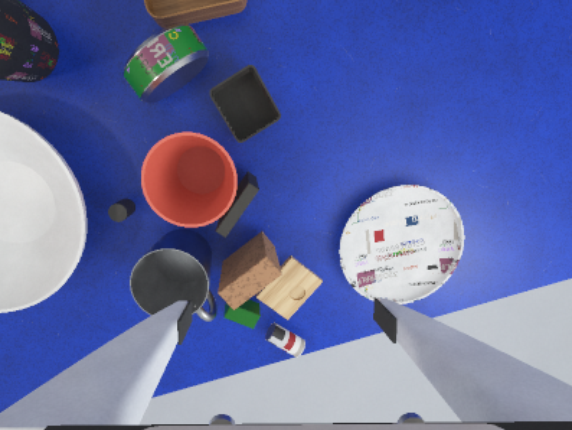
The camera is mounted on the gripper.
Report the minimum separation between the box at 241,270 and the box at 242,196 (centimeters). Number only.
4
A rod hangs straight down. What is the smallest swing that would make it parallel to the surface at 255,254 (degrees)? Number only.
1
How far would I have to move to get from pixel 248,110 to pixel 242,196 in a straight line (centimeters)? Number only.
13
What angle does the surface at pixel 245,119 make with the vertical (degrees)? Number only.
90
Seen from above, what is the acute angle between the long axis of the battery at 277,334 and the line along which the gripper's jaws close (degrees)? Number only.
34
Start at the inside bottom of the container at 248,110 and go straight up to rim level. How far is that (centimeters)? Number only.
3
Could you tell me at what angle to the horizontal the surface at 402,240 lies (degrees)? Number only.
0
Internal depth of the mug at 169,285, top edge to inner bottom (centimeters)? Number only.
8
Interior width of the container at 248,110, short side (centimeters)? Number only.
5
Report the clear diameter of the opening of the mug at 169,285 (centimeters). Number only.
8
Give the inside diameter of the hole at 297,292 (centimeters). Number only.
2
